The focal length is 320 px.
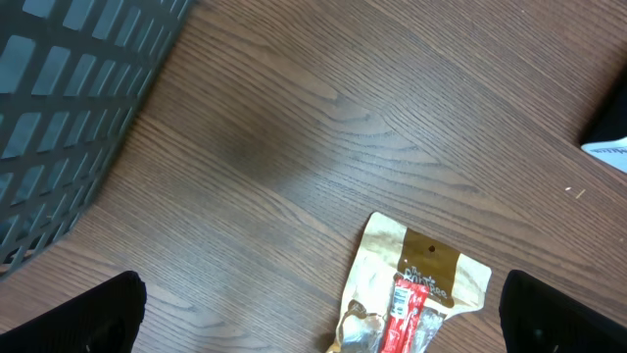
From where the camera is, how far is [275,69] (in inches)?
12.52

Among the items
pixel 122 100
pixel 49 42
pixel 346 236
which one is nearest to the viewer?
pixel 49 42

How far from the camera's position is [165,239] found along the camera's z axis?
0.34m

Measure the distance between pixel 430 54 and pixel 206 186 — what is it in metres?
0.27

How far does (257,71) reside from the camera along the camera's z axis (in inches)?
12.50

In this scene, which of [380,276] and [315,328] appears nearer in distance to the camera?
[380,276]

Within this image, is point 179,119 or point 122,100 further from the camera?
point 179,119

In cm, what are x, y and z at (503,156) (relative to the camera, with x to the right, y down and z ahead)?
(20.5, -2.4, 34.6)

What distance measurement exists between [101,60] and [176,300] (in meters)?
0.27

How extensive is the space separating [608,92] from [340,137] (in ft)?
0.96

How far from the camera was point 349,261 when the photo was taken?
0.36 meters

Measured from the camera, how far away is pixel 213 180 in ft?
1.10

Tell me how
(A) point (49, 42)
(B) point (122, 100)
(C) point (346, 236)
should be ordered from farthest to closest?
(C) point (346, 236) → (B) point (122, 100) → (A) point (49, 42)

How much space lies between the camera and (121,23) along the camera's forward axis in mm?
195

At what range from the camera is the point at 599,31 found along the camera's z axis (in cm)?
32.7

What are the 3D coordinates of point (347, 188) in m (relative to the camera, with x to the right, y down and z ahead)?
(0.034, 0.011, 0.344)

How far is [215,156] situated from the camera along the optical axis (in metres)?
0.33

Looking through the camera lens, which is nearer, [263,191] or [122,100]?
[122,100]

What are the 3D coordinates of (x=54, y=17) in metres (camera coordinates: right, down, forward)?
(-0.117, -0.072, 0.141)

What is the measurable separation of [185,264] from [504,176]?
0.37m

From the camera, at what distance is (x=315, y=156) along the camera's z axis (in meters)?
0.34

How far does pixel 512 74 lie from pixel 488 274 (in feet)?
0.73

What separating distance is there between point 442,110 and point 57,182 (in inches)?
13.57
